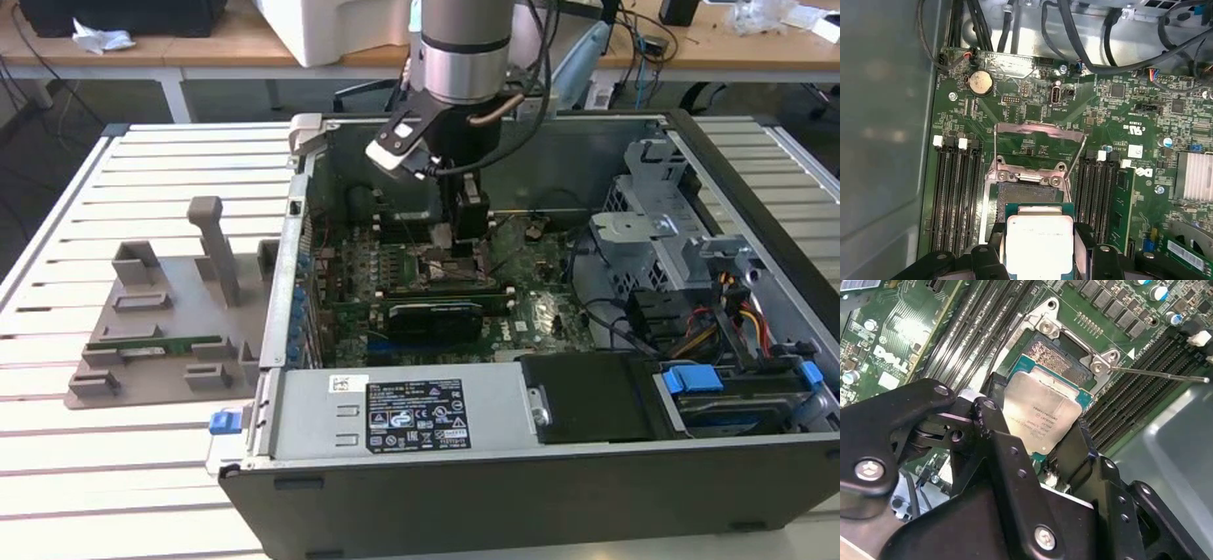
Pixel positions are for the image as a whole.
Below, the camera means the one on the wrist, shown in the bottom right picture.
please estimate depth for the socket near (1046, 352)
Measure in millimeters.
186 millimeters
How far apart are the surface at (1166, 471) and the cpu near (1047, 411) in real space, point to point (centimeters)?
10.2 centimeters
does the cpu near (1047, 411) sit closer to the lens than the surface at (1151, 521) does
no
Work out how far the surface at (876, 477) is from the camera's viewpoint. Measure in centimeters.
6.0 centimeters
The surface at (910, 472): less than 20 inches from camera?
yes
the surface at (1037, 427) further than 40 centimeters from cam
no
